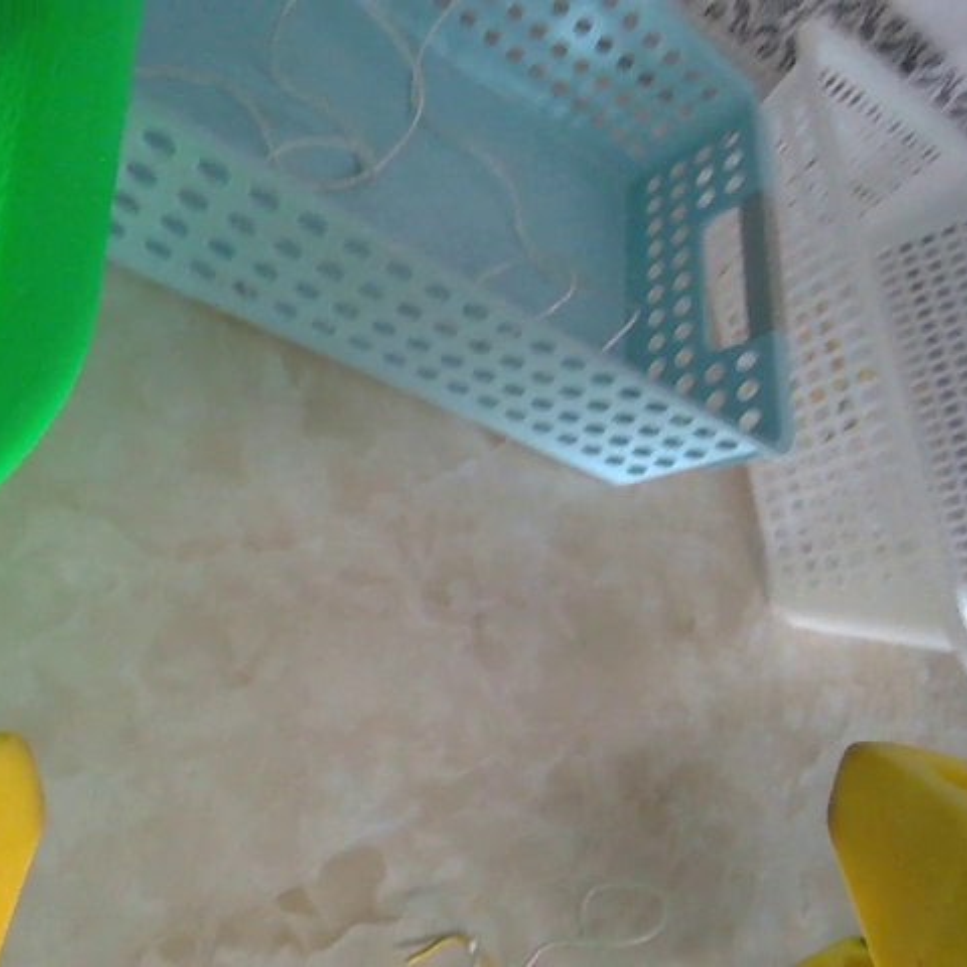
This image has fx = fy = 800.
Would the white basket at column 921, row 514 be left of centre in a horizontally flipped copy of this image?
yes
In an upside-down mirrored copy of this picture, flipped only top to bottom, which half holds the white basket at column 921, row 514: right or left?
right
